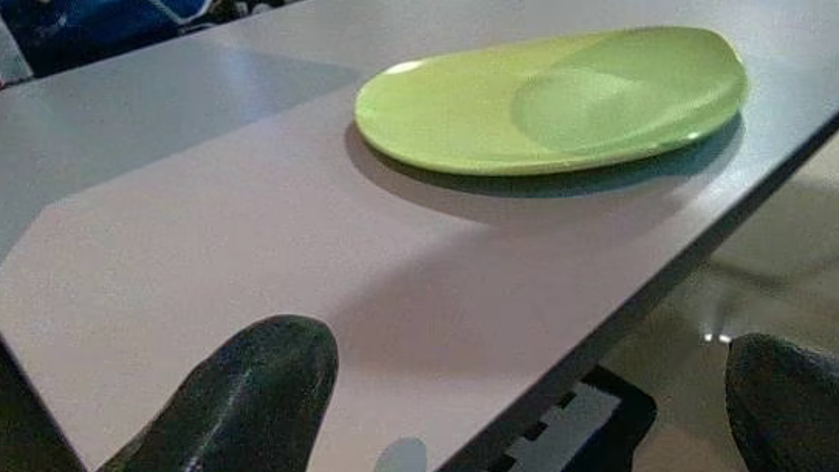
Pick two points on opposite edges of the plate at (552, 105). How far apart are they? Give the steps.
Physical span ~ 20.7 cm
Opposite edges: (361, 131), (746, 79)
Span in the image = sqrt((746 - 361)**2 + (131 - 79)**2) = 388 px
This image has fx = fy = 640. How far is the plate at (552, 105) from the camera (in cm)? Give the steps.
Distance = focal length * physical span / span in the image = 640 * 20.7 / 388 = 34.1 cm
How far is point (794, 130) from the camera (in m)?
0.310
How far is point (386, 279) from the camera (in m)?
0.250
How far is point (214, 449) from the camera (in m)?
0.064
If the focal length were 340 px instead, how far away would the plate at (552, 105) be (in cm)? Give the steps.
Distance = focal length * physical span / span in the image = 340 * 20.7 / 388 = 18.1 cm
